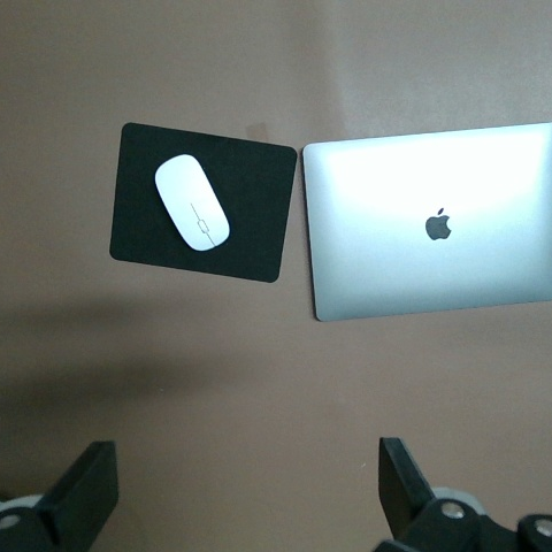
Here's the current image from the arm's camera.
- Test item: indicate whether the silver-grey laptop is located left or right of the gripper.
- Right
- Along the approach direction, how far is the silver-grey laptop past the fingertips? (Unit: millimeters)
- 375 mm
